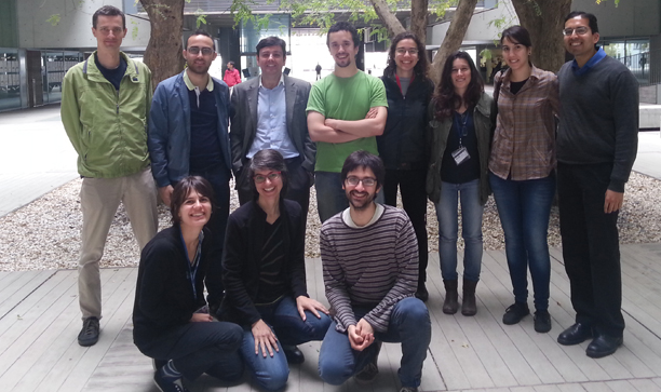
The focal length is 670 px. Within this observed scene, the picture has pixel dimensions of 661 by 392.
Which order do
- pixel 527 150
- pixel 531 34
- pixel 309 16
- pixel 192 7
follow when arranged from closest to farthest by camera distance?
pixel 527 150 → pixel 531 34 → pixel 309 16 → pixel 192 7

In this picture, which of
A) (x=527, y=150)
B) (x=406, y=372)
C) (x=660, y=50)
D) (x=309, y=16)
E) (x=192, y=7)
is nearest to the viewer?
(x=406, y=372)

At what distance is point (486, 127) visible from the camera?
449cm

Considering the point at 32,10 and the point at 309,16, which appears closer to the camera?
the point at 309,16

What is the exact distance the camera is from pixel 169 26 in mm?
7697

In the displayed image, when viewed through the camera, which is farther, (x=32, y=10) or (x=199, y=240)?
(x=32, y=10)

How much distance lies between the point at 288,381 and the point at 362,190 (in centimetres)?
119

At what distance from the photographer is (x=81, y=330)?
179 inches

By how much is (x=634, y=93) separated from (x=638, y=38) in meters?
25.0

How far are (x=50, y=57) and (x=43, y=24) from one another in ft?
14.0

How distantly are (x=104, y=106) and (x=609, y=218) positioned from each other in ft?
10.5

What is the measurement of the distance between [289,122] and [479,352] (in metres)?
2.01

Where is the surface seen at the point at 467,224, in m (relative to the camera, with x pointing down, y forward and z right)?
(0.20, 4.66, 0.95)

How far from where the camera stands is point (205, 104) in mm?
4610

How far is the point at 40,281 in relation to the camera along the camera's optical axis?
5949 mm

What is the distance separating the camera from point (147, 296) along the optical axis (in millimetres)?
3492

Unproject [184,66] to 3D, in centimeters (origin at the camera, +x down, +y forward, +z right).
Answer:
(-156, 806, -176)

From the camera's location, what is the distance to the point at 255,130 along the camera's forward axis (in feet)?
15.5

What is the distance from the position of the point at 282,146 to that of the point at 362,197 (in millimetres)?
1243

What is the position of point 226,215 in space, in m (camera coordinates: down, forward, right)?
(0.14, 4.86, -0.76)

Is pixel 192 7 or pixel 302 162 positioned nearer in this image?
pixel 302 162

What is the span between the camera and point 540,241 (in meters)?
4.41

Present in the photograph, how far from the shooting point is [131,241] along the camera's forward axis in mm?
7445
